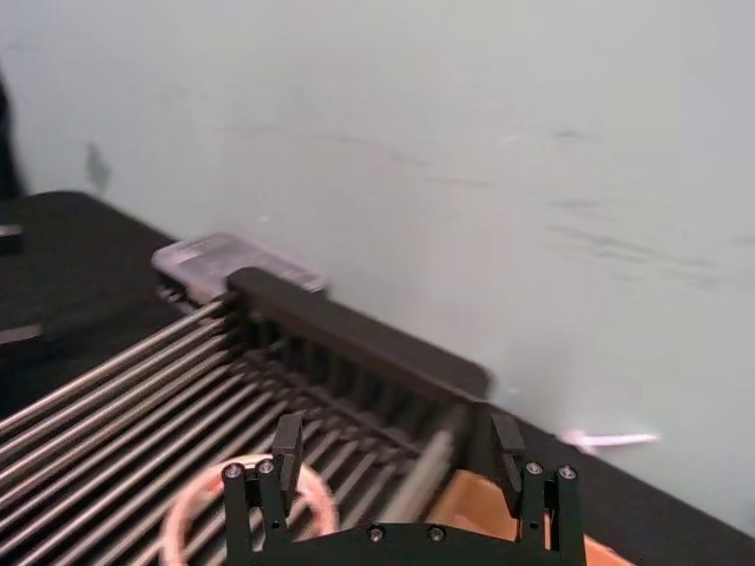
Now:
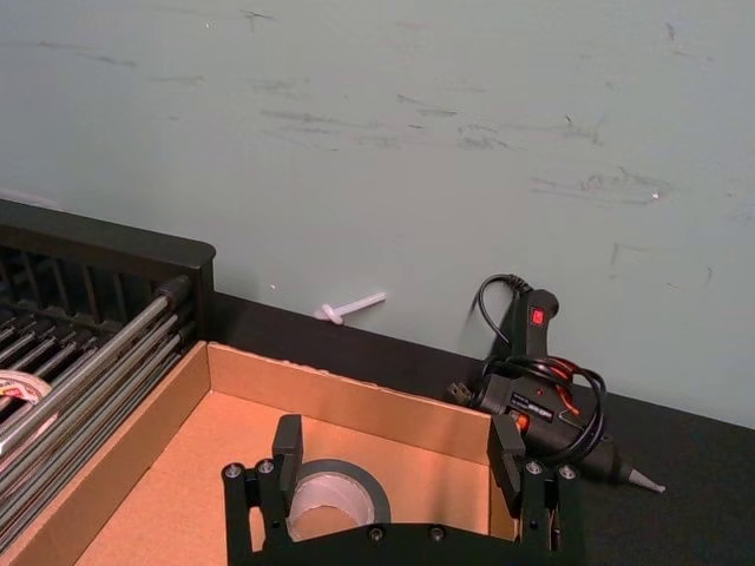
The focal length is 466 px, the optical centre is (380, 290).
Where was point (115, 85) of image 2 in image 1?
[401, 181]
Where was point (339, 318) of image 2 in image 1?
[591, 449]
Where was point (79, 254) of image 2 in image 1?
[361, 357]
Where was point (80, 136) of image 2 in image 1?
[356, 220]
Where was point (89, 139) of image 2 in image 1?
[363, 224]
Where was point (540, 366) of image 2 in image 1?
out of view
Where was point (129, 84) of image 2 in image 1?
[415, 182]
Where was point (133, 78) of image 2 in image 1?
[421, 177]
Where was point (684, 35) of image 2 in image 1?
out of view
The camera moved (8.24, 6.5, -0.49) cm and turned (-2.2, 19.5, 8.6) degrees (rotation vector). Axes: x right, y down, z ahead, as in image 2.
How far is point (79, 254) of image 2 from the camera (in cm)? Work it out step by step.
Match in image 1: (361, 357)
Lens distortion: small
With the camera's turn undone = (361, 357) rotated by (2.2, -19.5, -8.6) degrees = (204, 358)
Parallax in x = 204 - 79 = 125 px
Pixels from centre = 204 - 380 = -176 px
Depth = (focal length · move right - pixels from centre · move ahead) / parallax = (466 · 8.24 - (-176) · (-0.49)) / 125 = (3839.84 - 86.24) / 125 = 3753.6 / 125 = 30.0 cm
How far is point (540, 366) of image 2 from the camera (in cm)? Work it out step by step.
Match in image 1: out of view, so can't triangulate
Depth ≈ 29.4 cm
